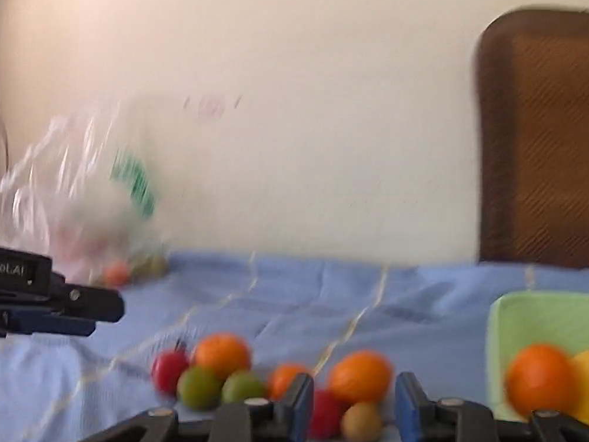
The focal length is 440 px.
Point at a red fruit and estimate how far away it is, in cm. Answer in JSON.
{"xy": [327, 407], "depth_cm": 23.0}
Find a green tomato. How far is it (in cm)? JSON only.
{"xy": [200, 389], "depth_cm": 25.0}
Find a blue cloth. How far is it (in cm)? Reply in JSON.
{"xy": [16, 399], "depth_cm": 24.9}
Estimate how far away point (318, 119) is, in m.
0.460
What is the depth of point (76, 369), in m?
0.291
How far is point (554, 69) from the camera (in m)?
0.346
